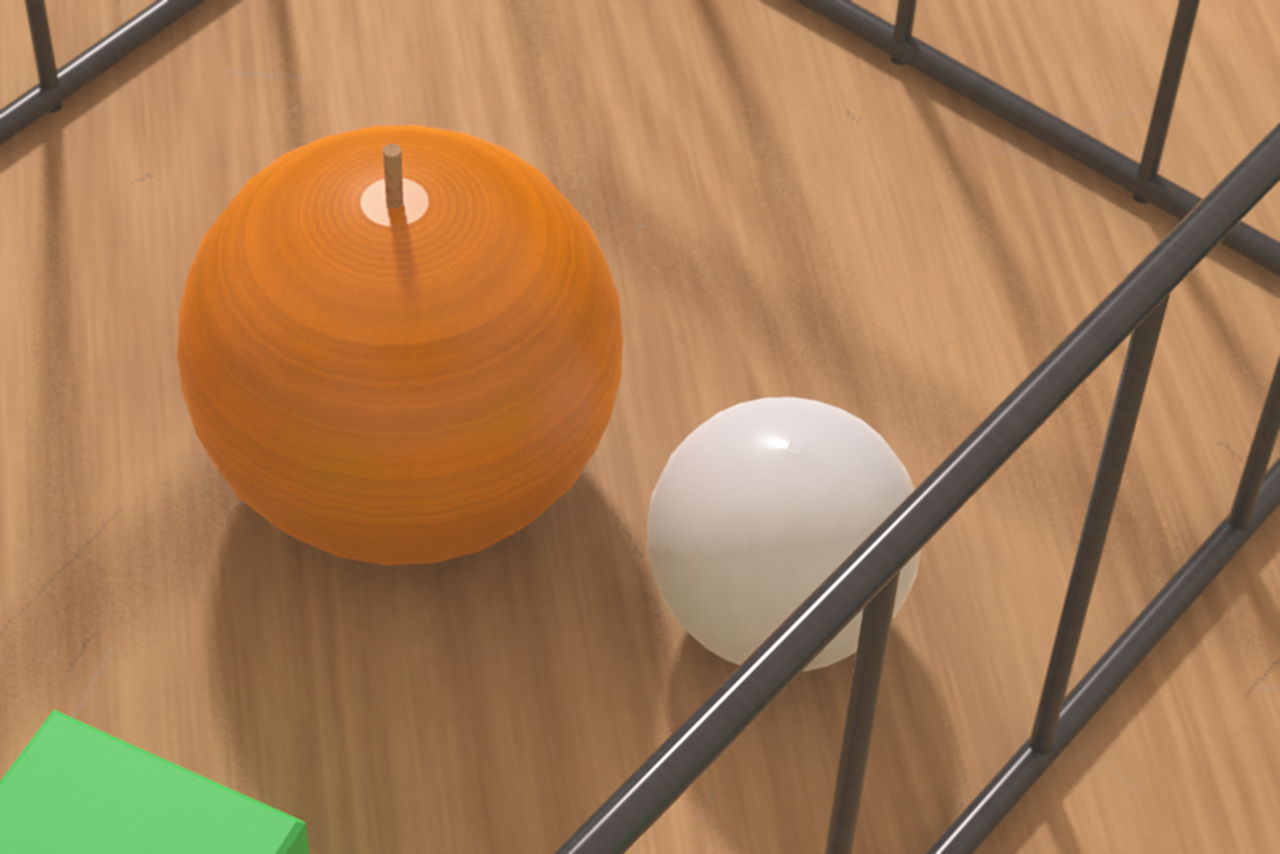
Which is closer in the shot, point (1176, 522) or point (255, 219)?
point (255, 219)

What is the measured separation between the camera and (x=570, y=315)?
1.313 ft

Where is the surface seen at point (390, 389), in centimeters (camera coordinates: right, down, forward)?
(-3.4, -0.5, 38.9)

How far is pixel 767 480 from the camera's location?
1.296ft

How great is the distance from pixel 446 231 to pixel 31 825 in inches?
3.90

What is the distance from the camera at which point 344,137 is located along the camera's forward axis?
41.1cm

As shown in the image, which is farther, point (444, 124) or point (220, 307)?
point (444, 124)

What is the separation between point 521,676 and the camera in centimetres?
42.0

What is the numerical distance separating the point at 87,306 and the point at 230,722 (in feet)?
0.281

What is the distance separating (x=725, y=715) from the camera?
0.287 m

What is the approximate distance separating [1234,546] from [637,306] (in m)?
0.104

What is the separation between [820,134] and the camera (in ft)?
1.620

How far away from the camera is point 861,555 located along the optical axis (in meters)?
0.300

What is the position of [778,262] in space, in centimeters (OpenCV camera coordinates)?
(2.3, -2.7, 47.4)

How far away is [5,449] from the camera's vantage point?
44.4 centimetres

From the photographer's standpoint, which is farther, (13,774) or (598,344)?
(598,344)

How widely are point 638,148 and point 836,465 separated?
11.1 centimetres
